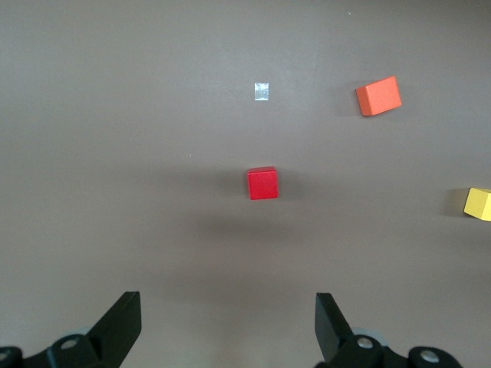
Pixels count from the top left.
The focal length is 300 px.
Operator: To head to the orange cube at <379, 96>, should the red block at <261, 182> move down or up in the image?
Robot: Up
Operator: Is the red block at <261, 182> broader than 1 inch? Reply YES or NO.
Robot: YES
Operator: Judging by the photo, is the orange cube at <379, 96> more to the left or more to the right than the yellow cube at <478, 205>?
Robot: Left
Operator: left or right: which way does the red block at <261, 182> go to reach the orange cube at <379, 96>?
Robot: Right
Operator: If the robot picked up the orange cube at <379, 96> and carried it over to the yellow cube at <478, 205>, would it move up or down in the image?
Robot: Down
